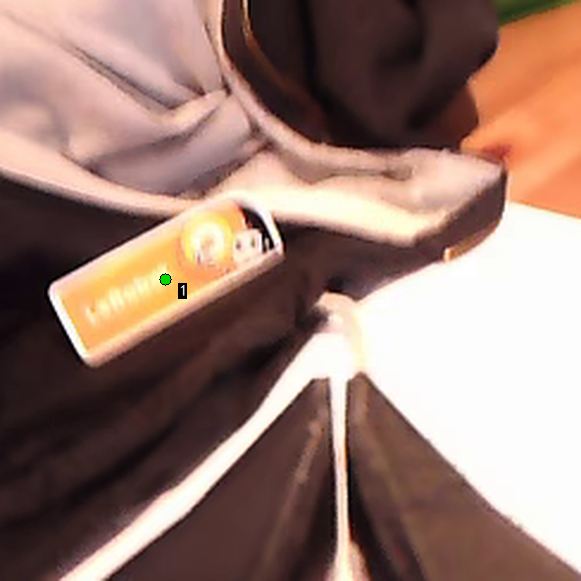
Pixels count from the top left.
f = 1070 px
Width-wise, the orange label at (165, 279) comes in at 0.04 metres.
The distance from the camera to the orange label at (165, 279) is 0.46 metres.
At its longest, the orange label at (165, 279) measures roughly 0.10 metres.
